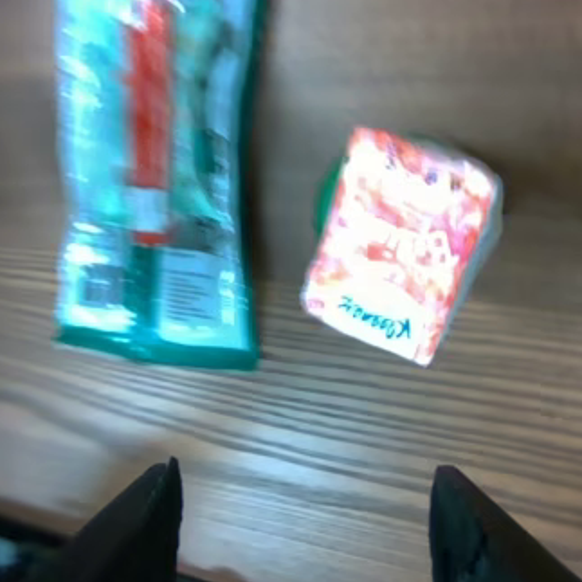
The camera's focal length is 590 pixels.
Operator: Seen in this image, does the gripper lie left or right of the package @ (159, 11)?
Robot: Right.
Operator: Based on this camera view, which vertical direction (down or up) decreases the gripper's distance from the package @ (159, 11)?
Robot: Up.
